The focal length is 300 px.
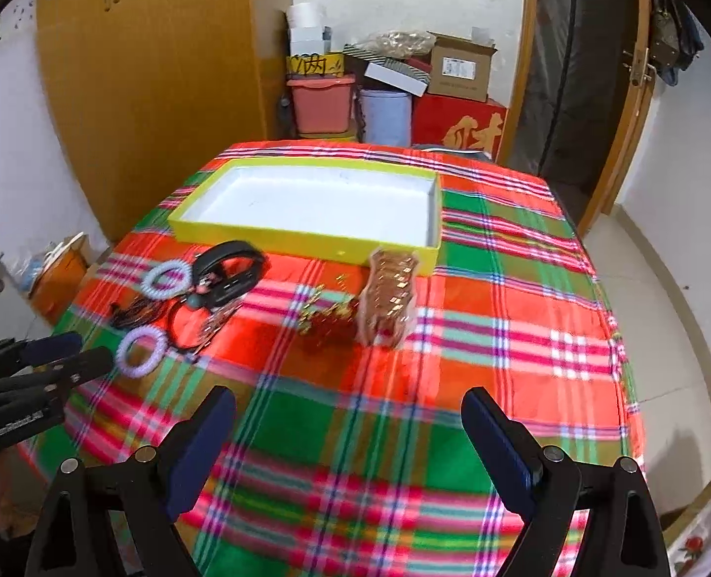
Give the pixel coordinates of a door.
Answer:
(639, 100)

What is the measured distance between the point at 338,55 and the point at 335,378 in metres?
1.03

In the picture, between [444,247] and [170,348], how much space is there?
0.876ft

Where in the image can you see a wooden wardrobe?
(150, 76)

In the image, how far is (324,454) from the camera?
0.534 ft

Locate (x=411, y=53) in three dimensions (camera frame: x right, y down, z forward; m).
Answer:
(0.195, -0.807, 0.795)

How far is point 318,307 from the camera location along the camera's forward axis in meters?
0.24

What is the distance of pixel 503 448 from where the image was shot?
7.4 cm

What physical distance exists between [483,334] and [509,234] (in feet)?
0.50

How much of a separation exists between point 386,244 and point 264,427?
165 mm

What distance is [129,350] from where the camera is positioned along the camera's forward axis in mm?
205

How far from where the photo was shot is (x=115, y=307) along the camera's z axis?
233 millimetres

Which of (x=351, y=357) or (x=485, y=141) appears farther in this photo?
(x=485, y=141)

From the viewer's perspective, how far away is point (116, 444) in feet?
0.49

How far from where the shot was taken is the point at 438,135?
1.07 m

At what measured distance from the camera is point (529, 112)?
1.29m

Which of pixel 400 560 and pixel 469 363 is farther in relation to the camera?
pixel 469 363

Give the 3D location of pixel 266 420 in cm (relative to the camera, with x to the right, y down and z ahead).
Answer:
(-5.7, 8.5, 17.6)

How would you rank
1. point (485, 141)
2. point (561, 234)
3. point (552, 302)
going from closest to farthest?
point (552, 302) → point (561, 234) → point (485, 141)
